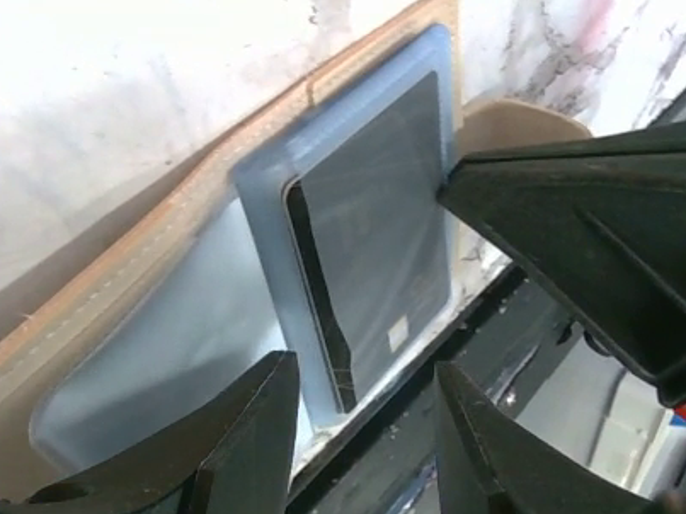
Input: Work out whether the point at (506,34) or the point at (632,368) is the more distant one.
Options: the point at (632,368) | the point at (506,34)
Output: the point at (506,34)
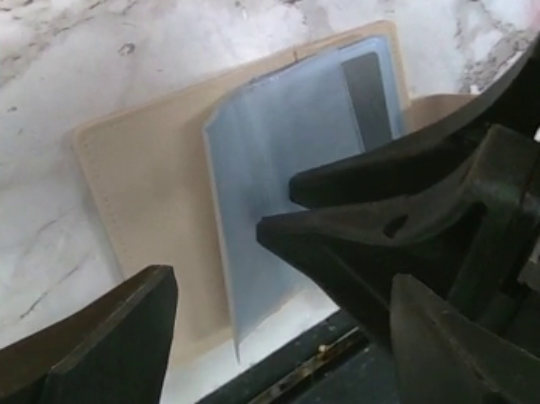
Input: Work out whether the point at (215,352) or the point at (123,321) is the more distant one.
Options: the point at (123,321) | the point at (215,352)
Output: the point at (215,352)
